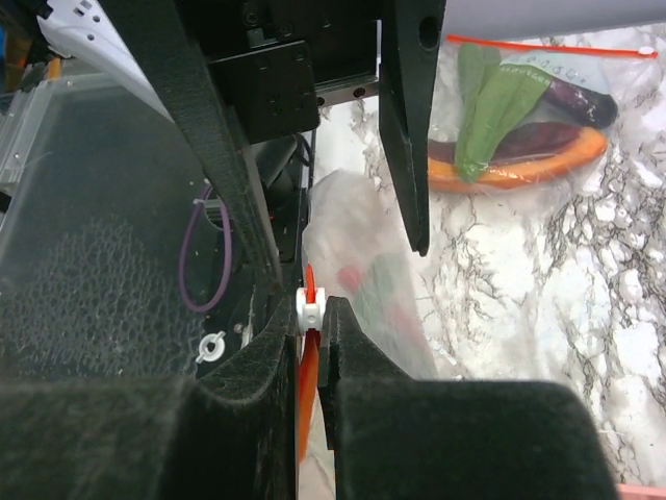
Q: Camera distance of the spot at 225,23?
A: It's about 14.4 cm away.
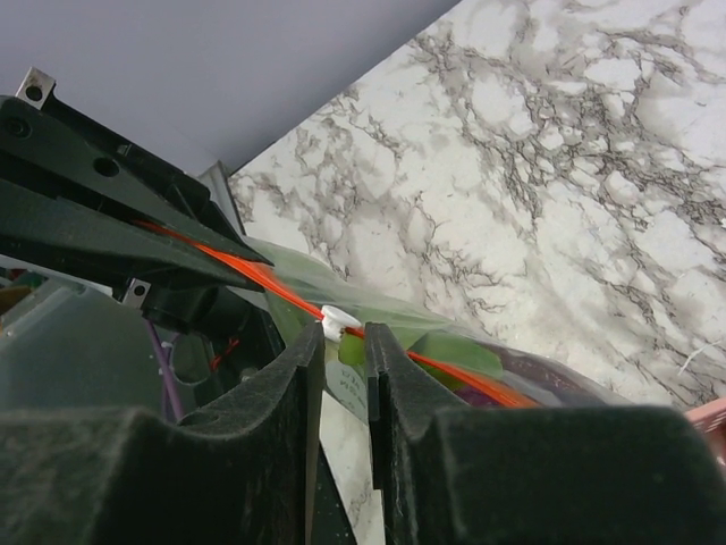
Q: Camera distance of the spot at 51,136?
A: It's about 18.0 cm away.
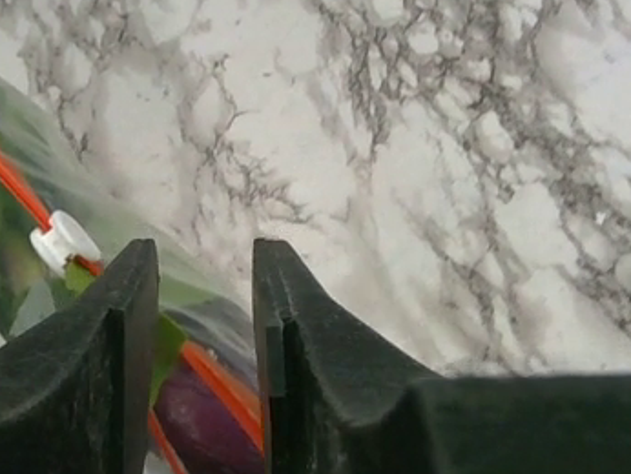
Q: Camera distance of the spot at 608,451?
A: It's about 3.5 cm away.
